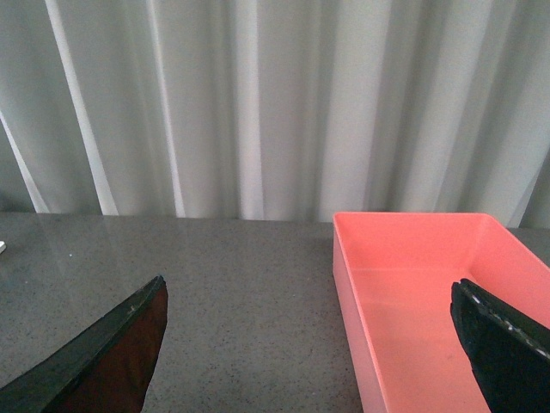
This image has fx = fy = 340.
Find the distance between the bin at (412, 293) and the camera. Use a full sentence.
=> Seen from the camera, the bin at (412, 293) lies at a depth of 50.7 cm.
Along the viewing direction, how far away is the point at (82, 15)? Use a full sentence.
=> The point at (82, 15) appears at a camera distance of 52.9 cm.
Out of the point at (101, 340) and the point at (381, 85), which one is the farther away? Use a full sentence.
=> Between the point at (381, 85) and the point at (101, 340), the one that lies farther from the camera is the point at (381, 85).
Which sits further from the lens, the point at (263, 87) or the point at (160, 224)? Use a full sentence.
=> In terms of distance to the camera, between the point at (160, 224) and the point at (263, 87) the larger belongs to the point at (160, 224).
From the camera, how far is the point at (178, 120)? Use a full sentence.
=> The point at (178, 120) sits 60.8 cm from the camera.
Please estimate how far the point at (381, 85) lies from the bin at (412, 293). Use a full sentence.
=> The point at (381, 85) and the bin at (412, 293) are 33.6 cm apart.
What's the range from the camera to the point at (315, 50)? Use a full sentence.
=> The depth of the point at (315, 50) is 55.4 cm.
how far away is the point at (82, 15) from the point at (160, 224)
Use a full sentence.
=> In the real scene, the point at (160, 224) and the point at (82, 15) are separated by 37.6 cm, point to point.
